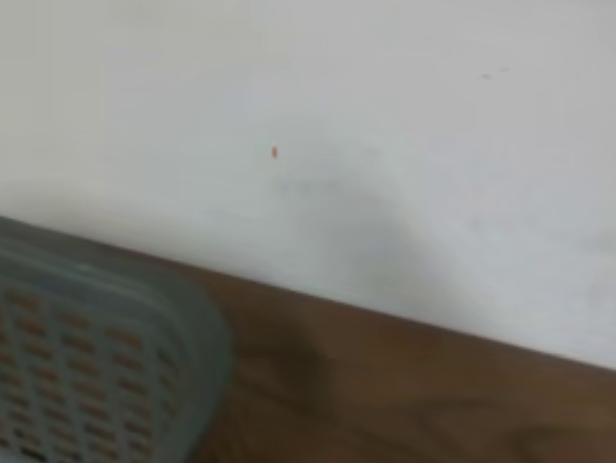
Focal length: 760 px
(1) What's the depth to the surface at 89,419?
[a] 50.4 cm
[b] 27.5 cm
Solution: a
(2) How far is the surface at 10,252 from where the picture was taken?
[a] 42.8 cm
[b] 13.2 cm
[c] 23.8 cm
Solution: a
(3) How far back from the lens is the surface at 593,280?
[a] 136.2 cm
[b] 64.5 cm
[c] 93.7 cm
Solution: b
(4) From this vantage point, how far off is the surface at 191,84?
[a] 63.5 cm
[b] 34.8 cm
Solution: a
